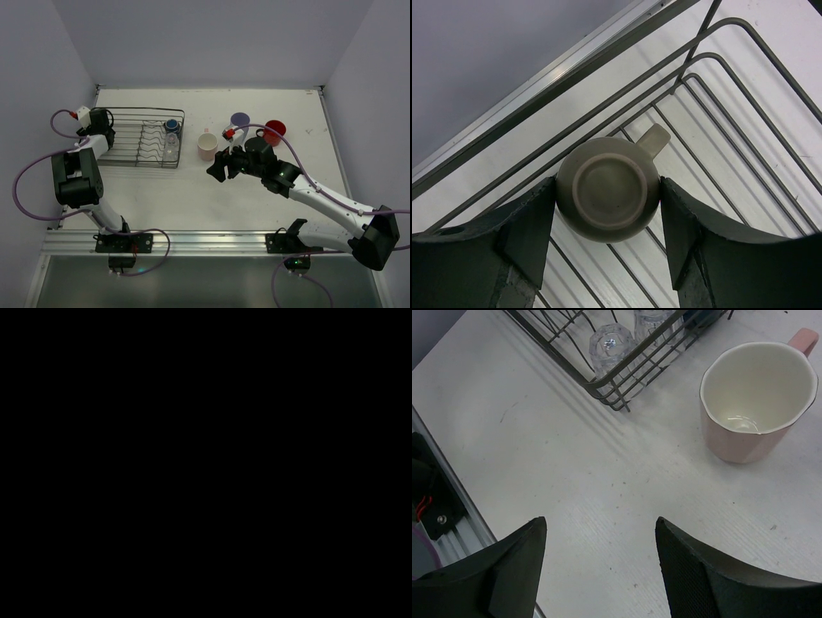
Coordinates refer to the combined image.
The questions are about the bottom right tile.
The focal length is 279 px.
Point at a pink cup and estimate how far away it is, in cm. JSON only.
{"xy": [755, 395], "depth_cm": 26.4}
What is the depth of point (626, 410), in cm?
36.9
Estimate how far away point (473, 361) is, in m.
0.49
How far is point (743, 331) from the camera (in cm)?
34.2
